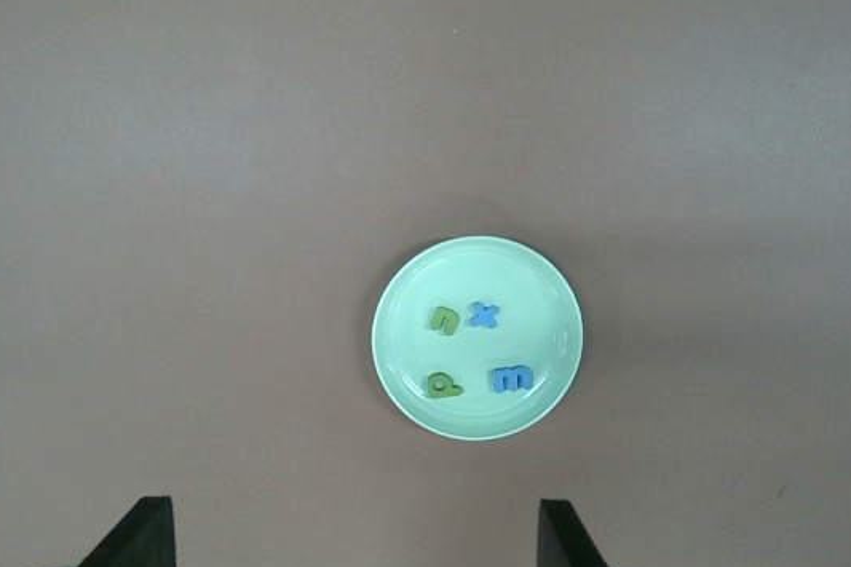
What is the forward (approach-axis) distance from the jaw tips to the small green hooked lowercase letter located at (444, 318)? 44.5 cm
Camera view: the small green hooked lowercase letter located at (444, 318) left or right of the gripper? right
